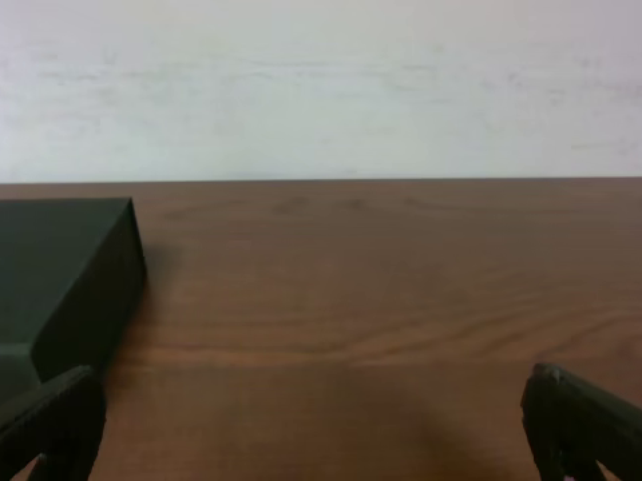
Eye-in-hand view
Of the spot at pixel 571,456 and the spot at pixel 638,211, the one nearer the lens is the spot at pixel 571,456.
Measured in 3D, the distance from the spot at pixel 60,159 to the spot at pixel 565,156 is 72 centimeters.
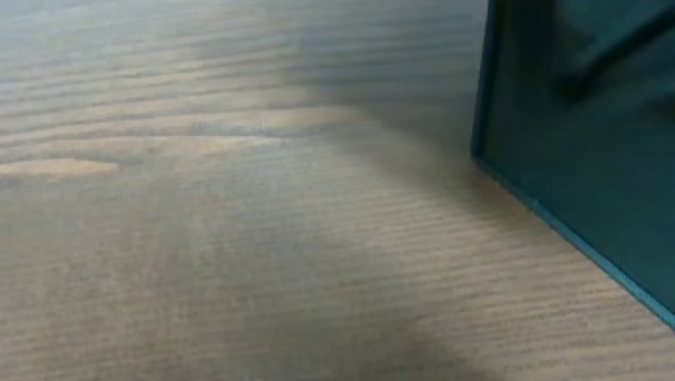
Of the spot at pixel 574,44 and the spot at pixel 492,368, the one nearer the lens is the spot at pixel 574,44.
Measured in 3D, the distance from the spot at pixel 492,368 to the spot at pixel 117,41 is 26 centimeters.
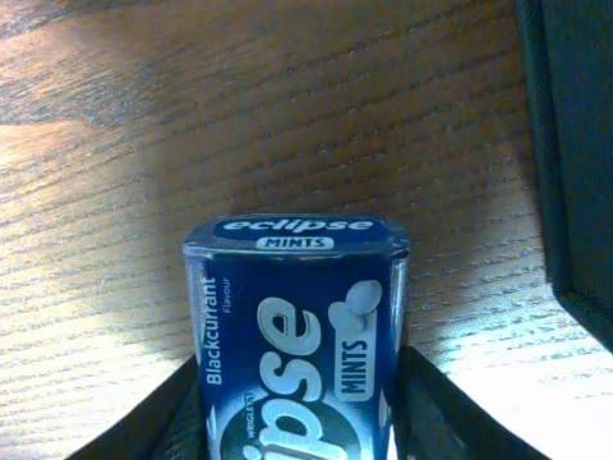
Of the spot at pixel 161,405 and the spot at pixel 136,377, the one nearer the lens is the spot at pixel 161,405.
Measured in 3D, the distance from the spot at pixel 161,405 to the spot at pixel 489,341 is 7 centimeters.
